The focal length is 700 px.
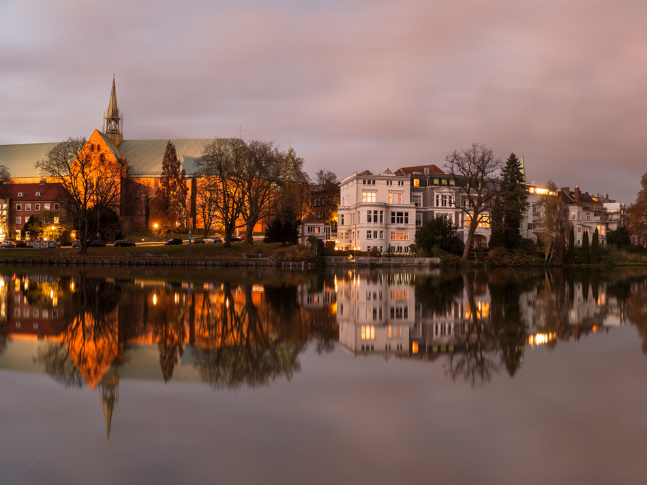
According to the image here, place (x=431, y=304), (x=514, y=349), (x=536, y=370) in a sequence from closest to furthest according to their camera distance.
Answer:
(x=536, y=370) → (x=514, y=349) → (x=431, y=304)

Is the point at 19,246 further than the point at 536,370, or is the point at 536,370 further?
the point at 19,246

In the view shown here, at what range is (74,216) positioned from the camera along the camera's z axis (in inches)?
2682

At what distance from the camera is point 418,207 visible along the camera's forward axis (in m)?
75.4

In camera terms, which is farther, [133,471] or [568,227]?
[568,227]

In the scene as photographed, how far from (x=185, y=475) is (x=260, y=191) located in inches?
2316

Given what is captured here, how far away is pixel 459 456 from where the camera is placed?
255 inches

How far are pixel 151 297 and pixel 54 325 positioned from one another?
8.91 meters

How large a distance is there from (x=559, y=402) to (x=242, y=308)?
13.0 m

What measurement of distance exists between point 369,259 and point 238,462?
54433 mm

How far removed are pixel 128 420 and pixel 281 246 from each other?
55264mm

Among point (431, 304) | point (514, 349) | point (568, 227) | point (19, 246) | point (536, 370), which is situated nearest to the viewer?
point (536, 370)

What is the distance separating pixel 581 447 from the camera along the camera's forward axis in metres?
6.87

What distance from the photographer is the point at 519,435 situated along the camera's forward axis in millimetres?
7266

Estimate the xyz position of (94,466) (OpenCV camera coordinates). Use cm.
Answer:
(-195, 191, 590)

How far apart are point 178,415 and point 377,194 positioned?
65797 millimetres

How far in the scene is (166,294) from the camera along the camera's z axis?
26.0 meters

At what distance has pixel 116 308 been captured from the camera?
1967 cm

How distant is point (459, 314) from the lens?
20.1 m

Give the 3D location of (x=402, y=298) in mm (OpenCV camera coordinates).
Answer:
(2893, 2054, 26472)

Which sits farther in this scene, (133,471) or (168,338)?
(168,338)

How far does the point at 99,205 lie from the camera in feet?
217

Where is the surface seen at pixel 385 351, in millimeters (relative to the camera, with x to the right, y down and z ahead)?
(1113, 1996, 13041)
